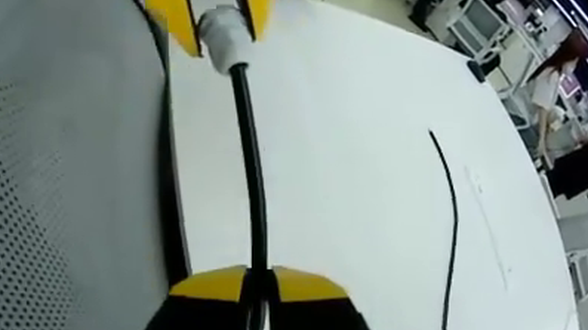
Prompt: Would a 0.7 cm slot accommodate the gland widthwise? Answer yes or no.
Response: No.

